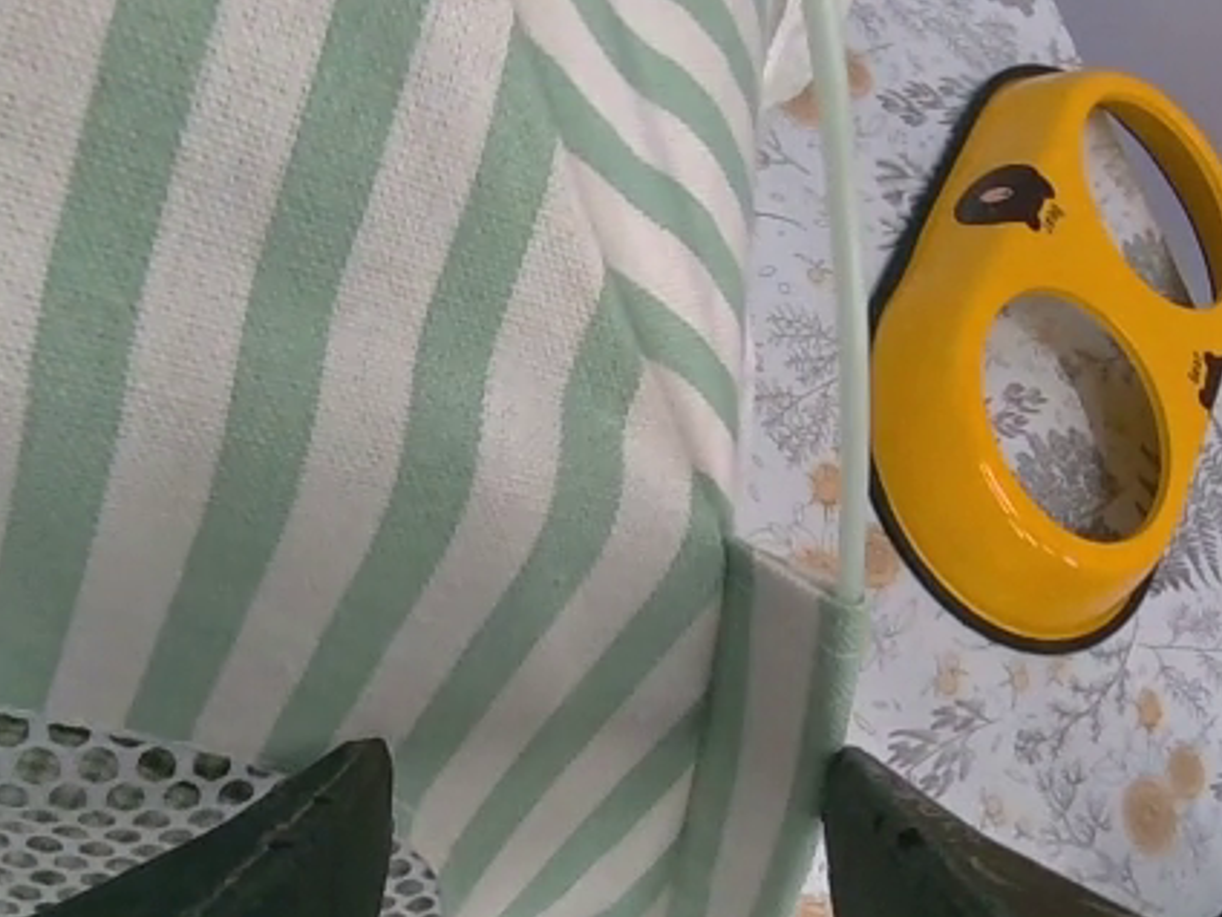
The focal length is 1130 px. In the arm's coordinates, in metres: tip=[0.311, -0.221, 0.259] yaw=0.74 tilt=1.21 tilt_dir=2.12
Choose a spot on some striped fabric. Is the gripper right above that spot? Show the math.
Striped fabric: pixel (217, 318)
Spot straight below the gripper: (504, 800)
Error right in the picture ≈ -0.058 m
Error up in the picture ≈ 0.036 m
Picture right, in the arm's axes = (cos(yaw), sin(yaw)) = (cos(0.74), sin(0.74)) = (0.738, 0.674)
Picture up, in the arm's axes = (-sin(yaw), cos(yaw)) = (-0.674, 0.738)
Move = error right · picture right + error up · picture up = -0.058 · (0.738, 0.674) + 0.036 · (-0.674, 0.738) = (-0.067, -0.013) m
Goal = tip + move = (0.311, -0.221) + (-0.067, -0.013) = (0.244, -0.234) m
Distance to move = √((-0.067)² + (-0.013)²) = 0.068 m
Lined up (within 0.02 m)? 0.068 ≥ 0.02, so no
